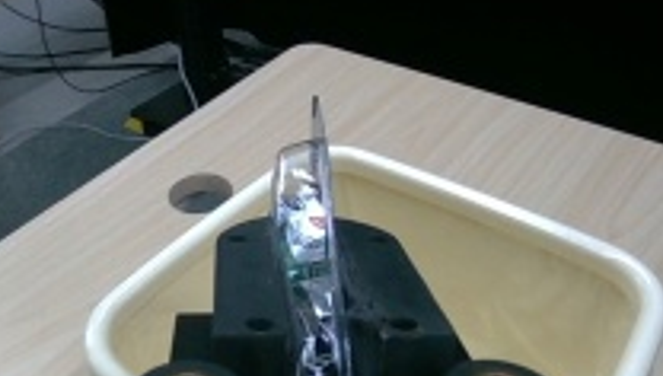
Query: i need the depth for the tub seen at (597, 282)
(in cm) A rough figure will do. Format: JSON
Result: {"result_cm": 27}
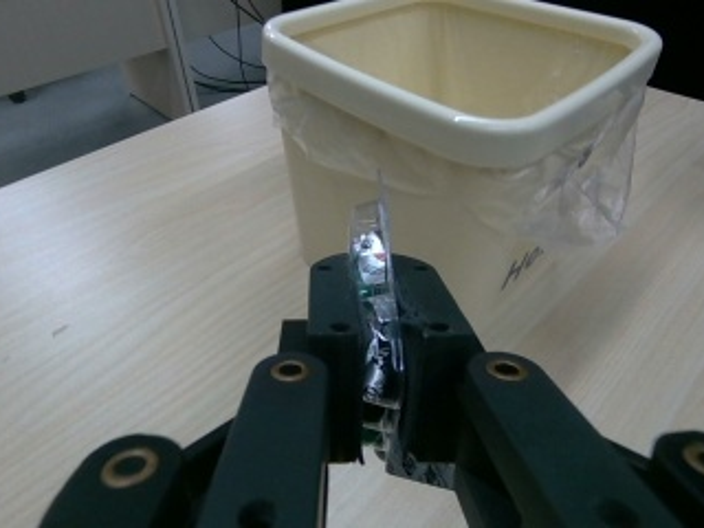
Query: i need the depth for the surface at (181, 238)
(in cm) A rough figure will do. Format: JSON
Result: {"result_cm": 36}
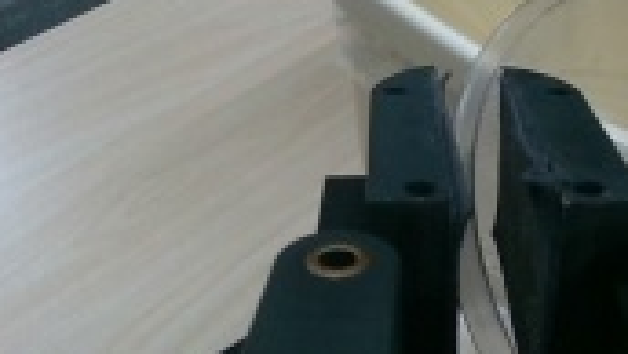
Query: i need the depth for the surface at (151, 107)
(in cm) A rough figure will do. Format: JSON
Result: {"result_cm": 46}
